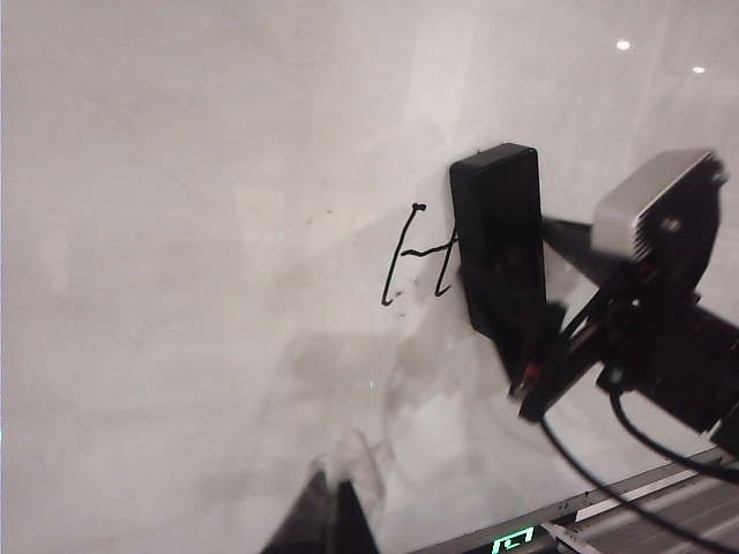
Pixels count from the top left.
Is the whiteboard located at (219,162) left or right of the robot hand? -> Left, that's it.
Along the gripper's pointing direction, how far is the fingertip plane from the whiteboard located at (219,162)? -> Approximately 7.6 in.
